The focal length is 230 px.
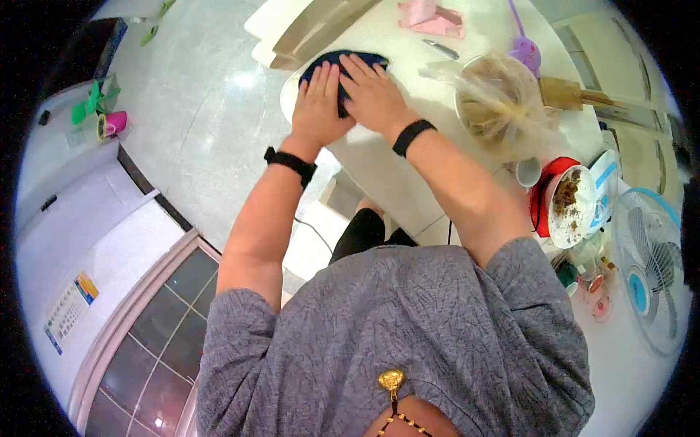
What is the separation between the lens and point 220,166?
1164 millimetres

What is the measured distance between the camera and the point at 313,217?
0.80 m

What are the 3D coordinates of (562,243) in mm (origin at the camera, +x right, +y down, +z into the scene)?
(510, 24, 382)

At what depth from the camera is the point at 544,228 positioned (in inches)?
16.17

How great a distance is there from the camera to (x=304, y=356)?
0.18m

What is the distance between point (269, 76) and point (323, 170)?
65.2 centimetres

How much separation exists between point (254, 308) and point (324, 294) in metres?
0.09

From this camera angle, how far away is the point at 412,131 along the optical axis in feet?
0.97

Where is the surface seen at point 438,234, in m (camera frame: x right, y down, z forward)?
(0.187, 0.001, 0.498)

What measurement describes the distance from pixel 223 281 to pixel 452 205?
0.30 metres

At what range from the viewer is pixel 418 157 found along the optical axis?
300 mm

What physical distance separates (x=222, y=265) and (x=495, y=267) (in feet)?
1.04

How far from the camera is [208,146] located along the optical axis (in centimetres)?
111.9

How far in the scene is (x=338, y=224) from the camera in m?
0.77

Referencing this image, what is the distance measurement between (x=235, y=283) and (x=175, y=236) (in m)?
1.54

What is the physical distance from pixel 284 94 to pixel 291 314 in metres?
0.40

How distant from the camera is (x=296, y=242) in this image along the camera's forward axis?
0.94m

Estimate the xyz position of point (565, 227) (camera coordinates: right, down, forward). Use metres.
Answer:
(0.517, -0.018, 0.377)
